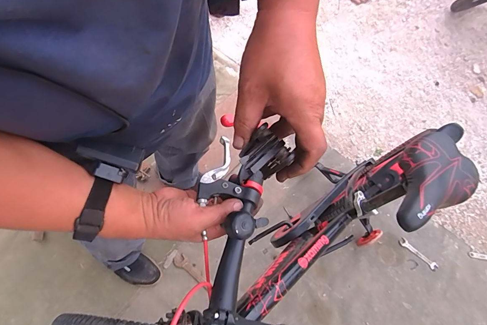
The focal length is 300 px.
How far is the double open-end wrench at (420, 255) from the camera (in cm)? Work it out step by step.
Opposite edges: (399, 239), (437, 269)
Real span across the line of sight ≈ 19.6 cm
Apparent span = √((437 - 399)² + (269 - 239)²) = 48 px
Distance from the camera = focal length · real span / apparent span = 300 · 19.6 / 48 = 122.5 cm
